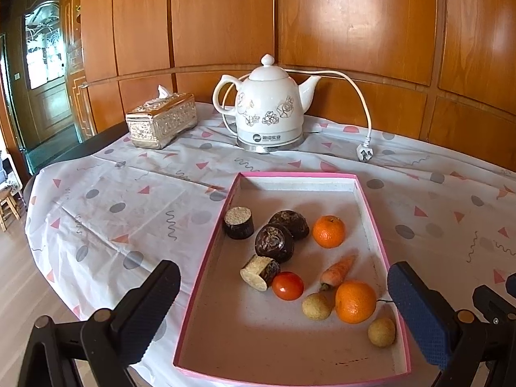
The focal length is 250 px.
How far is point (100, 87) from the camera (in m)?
0.912
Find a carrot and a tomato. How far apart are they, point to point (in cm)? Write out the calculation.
Carrot: pixel (336, 273), depth ≈ 23.4 cm
Tomato: pixel (286, 284), depth ≈ 22.1 cm
Difference in the image plane ≈ 5.0 cm
Depth difference = 23.4 − 22.1 = 1.3 cm
Total distance = √(difference in the image plane² + depth difference²) = √(5.0² + 1.3²) = 5.2 cm
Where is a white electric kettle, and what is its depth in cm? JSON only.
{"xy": [270, 107], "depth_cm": 46.6}
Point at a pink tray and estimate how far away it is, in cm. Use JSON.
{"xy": [239, 335], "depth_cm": 19.7}
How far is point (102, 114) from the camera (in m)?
1.010
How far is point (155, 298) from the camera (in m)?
0.082
